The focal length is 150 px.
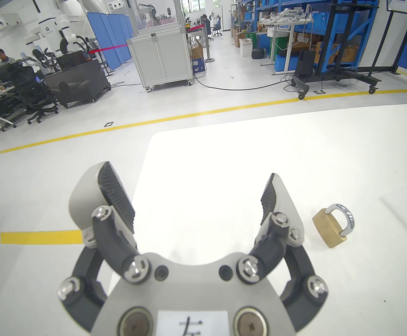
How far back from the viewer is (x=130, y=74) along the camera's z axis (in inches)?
172.71

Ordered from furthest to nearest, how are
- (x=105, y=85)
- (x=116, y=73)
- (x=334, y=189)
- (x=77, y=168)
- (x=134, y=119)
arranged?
1. (x=116, y=73)
2. (x=105, y=85)
3. (x=134, y=119)
4. (x=77, y=168)
5. (x=334, y=189)

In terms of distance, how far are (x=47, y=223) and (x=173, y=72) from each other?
2724 millimetres

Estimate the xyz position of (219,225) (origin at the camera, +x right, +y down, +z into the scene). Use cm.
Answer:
(3.6, 9.5, 25.1)

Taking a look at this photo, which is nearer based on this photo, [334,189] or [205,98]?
[334,189]

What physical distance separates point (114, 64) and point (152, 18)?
429.2cm

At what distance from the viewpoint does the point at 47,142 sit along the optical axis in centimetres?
217.1

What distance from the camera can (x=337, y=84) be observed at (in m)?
1.930

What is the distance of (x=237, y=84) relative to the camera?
245.1 centimetres

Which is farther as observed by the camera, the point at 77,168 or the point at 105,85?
the point at 105,85

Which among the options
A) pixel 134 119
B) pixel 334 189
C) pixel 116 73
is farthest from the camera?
pixel 116 73

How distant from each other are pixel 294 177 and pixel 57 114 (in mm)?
4319

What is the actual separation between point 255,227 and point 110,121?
2.596 m

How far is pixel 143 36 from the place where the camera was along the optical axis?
7.382 feet

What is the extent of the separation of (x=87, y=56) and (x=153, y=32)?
6.927 ft

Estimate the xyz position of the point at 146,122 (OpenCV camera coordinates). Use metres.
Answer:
(-0.679, -0.603, 2.017)

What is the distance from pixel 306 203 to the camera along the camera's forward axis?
0.250 meters

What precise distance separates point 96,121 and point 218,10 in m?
7.393

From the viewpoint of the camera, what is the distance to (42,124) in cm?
277.4

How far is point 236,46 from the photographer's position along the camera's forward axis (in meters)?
4.796

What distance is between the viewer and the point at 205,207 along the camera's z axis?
278mm

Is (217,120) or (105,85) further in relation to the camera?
(105,85)

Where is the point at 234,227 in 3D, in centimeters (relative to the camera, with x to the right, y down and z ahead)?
(5.9, 9.7, 24.4)
